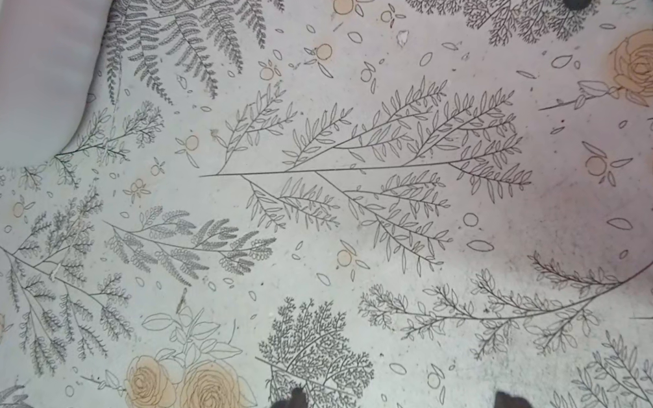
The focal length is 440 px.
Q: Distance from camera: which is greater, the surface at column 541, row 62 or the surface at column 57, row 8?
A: The surface at column 57, row 8
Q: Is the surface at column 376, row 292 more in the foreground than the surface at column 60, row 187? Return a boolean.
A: True
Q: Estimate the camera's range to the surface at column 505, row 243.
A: Roughly 17.9 cm
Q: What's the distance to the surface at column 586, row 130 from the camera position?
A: Roughly 16.6 cm
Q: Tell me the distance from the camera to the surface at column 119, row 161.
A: Roughly 27.7 cm
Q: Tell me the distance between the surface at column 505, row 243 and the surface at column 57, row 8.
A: Roughly 25.1 cm
